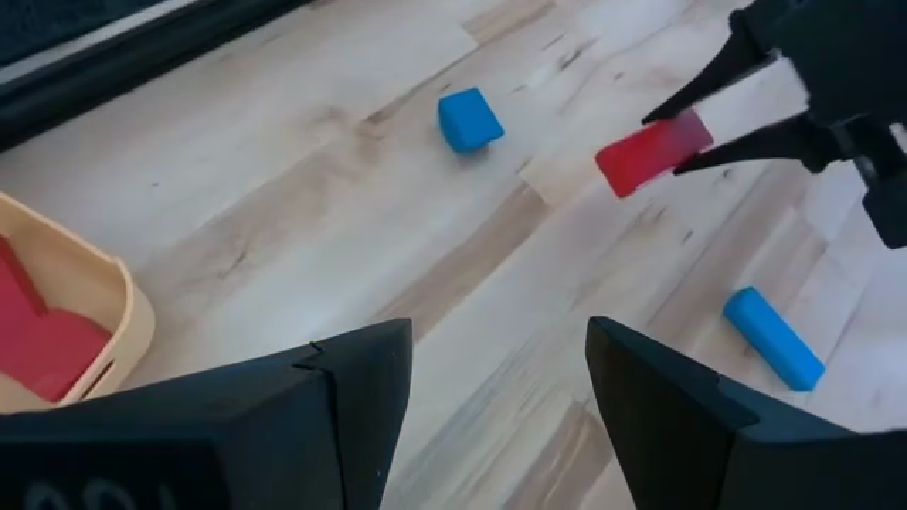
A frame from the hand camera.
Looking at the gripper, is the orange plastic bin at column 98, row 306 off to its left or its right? Left, no doubt.
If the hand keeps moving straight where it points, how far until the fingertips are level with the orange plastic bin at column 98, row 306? That'd be 4.4 inches.
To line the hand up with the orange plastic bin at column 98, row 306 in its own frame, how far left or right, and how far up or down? Shift 7.6 inches to the left and 1.8 inches down.
